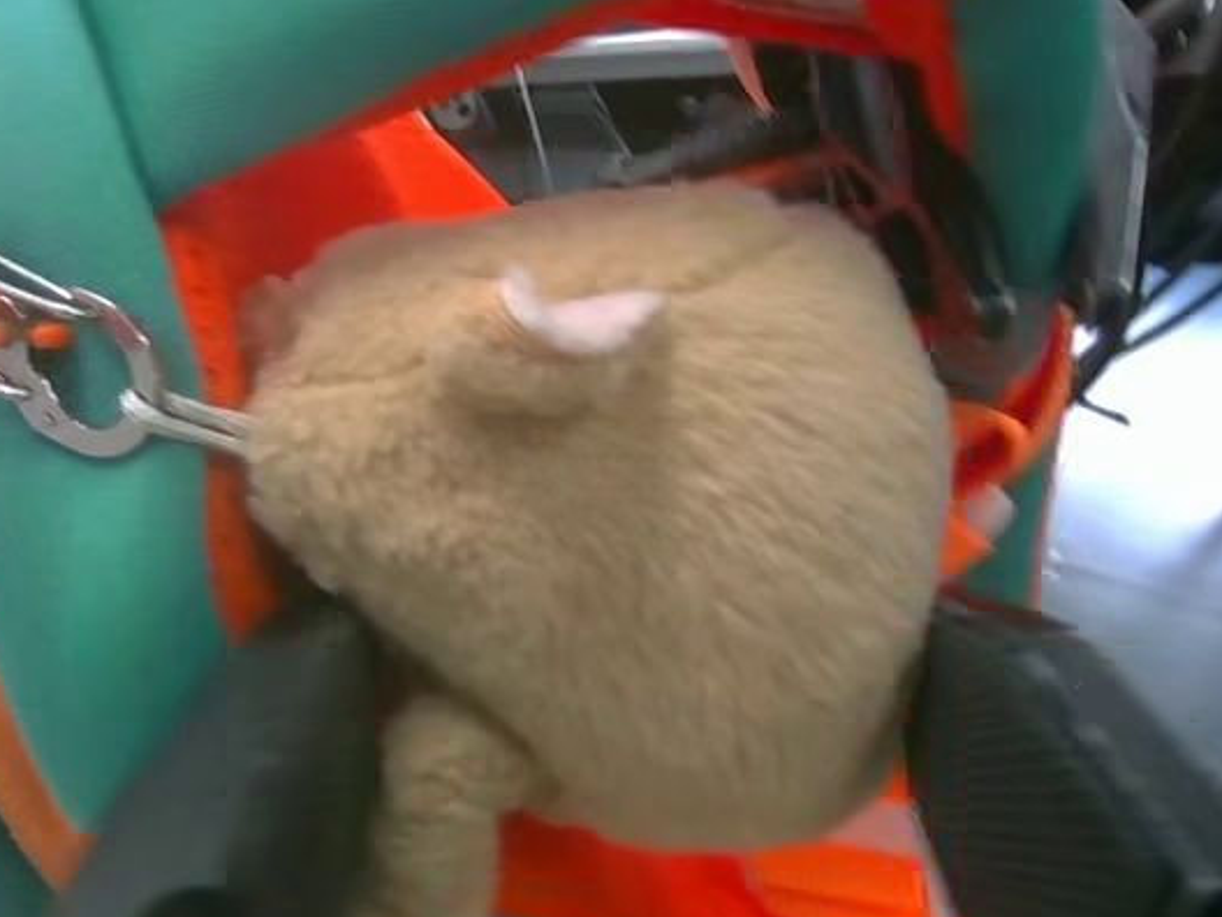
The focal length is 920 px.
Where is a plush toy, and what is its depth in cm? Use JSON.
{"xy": [612, 445], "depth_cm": 7.6}
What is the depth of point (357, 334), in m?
0.078
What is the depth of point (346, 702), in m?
0.076
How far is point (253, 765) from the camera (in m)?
0.066
